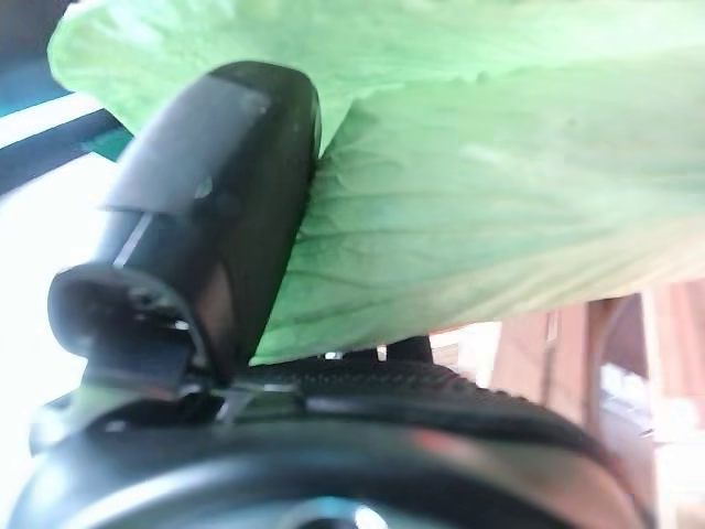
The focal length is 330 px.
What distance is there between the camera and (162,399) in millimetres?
50

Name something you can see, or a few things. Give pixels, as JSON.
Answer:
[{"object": "leaves", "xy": [497, 187]}]
